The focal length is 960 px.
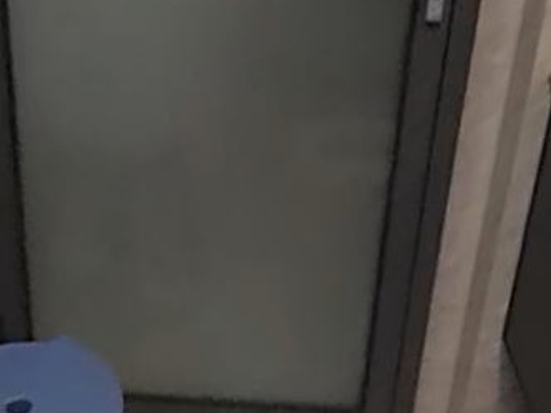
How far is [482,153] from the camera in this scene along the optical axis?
1.540 metres

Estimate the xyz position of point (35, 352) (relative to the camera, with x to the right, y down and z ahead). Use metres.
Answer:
(-0.339, 0.207, 1.338)

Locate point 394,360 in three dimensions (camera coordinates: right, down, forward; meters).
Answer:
(0.223, 0.293, 1.842)

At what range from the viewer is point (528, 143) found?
1465 mm

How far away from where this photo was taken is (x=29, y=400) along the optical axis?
1.264 meters

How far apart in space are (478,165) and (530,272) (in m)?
0.189

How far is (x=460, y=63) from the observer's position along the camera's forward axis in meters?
1.484

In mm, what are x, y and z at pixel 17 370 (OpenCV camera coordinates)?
(-350, 223, 1281)

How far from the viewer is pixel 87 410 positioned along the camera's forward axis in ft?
4.142

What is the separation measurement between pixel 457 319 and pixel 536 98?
0.468 meters

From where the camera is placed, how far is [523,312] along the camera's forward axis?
5.234 feet

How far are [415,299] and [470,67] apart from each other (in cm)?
46.5

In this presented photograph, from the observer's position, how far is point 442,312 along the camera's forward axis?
1728mm

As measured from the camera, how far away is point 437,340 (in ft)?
5.848

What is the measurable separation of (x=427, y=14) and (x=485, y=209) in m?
0.349

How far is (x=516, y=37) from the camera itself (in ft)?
4.796

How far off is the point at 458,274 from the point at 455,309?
8.0 centimetres
